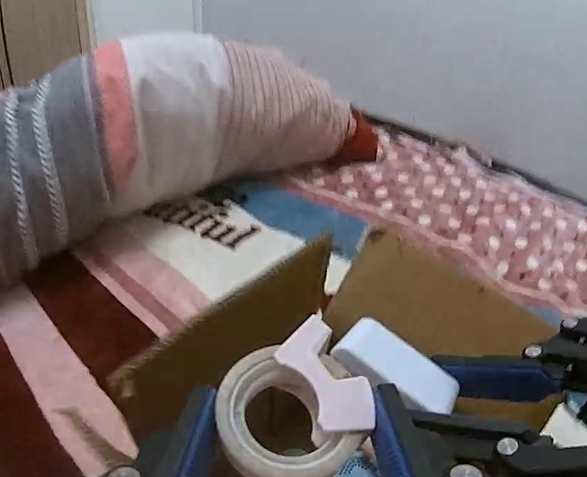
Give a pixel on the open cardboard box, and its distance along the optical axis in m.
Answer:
(226, 329), 0.182 m

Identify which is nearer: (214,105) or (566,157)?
(214,105)

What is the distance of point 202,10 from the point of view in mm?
2654

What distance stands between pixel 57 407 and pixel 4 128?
29.8 centimetres

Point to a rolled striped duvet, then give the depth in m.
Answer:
[16, 203], 0.388 m

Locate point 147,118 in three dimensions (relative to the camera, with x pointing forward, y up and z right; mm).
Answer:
(457, 138, -164)

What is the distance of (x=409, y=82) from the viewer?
1.939 m

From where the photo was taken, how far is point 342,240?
0.519 m

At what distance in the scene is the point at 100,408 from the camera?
0.319 metres

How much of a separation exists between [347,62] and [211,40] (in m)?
1.750

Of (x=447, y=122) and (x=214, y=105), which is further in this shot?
(x=447, y=122)

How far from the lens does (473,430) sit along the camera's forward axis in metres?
0.124

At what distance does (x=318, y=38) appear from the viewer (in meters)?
2.171

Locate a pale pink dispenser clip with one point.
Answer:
(344, 405)

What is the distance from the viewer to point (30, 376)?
1.141 ft

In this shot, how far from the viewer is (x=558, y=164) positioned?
1596 millimetres

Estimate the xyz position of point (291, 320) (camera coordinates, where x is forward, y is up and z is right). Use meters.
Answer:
(0.226, -0.044, -0.001)

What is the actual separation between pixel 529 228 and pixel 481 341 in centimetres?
39.5

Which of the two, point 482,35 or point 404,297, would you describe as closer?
point 404,297
